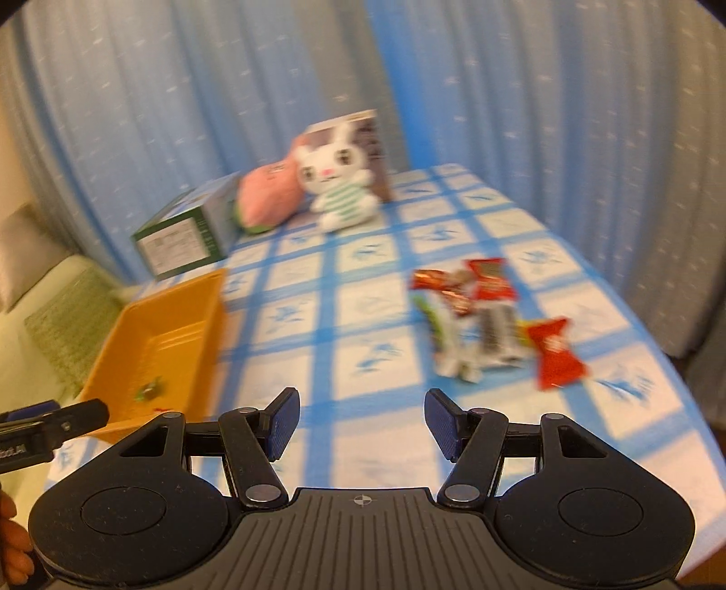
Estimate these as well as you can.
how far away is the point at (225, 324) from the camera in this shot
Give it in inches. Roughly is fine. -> Roughly 19 in from the viewpoint.
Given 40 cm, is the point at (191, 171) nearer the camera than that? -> no
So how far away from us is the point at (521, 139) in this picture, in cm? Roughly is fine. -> It's roughly 69 cm from the lens.
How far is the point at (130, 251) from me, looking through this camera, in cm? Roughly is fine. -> That's 122 cm.
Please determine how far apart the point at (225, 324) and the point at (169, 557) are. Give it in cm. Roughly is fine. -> ~48 cm
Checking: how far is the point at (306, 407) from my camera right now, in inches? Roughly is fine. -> The point at (306, 407) sits about 13 in away.
